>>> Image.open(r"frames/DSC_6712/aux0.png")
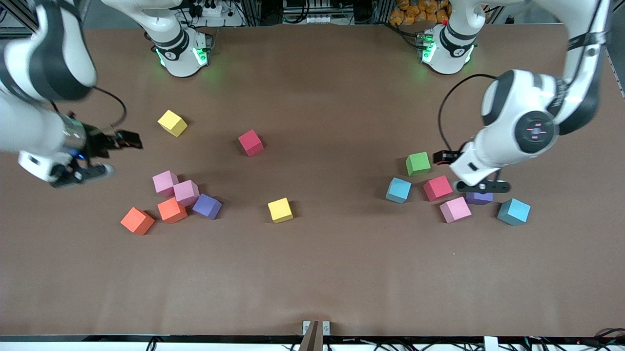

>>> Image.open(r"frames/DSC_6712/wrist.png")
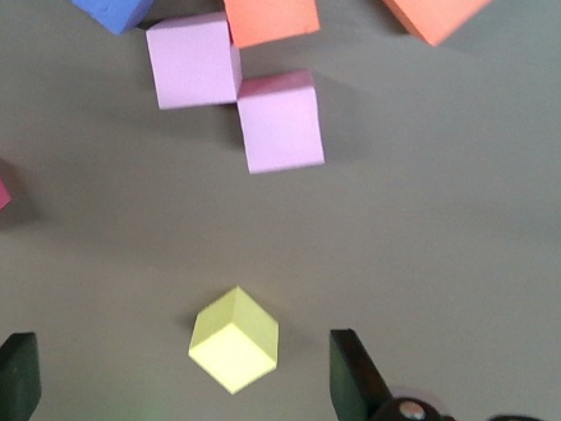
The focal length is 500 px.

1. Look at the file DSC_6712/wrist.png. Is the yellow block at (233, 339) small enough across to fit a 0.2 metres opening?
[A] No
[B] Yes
B
